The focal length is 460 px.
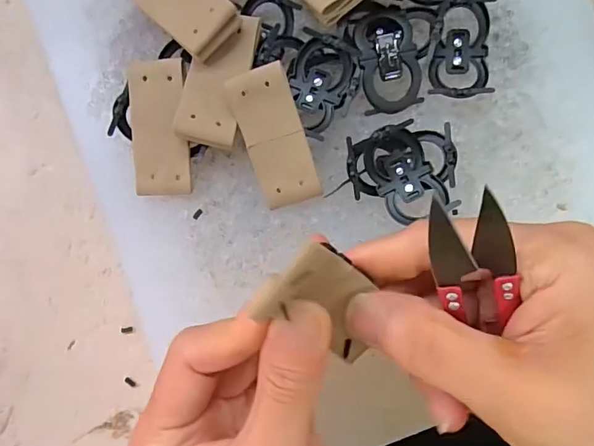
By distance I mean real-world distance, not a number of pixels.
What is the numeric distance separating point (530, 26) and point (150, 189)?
197mm

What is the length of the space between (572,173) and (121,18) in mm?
233

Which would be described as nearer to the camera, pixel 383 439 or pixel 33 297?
pixel 383 439

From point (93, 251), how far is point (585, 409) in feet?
0.735

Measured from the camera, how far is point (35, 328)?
240mm

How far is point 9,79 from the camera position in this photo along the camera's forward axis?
0.257 m

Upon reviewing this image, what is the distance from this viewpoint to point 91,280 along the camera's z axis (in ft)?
0.791

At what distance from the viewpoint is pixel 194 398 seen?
0.481 ft

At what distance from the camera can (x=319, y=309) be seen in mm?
135

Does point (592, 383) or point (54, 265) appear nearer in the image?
point (592, 383)

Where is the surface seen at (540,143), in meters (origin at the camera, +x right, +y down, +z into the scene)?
(0.113, -0.037, 0.213)

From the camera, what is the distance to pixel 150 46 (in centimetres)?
23.2

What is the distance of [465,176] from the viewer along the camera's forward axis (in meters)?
0.213

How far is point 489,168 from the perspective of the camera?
8.44 inches

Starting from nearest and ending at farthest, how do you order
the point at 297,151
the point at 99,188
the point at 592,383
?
the point at 592,383
the point at 297,151
the point at 99,188

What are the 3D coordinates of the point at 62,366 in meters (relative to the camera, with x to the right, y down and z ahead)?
(-0.123, 0.075, 0.239)

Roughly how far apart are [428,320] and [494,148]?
11.4 cm

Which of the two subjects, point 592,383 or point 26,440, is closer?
point 592,383

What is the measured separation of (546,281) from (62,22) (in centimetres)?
25.0

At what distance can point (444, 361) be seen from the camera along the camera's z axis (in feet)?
0.431

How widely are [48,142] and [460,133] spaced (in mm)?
216

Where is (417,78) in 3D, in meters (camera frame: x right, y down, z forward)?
(0.056, -0.067, 0.212)

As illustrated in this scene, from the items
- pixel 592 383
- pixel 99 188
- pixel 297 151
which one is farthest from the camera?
pixel 99 188
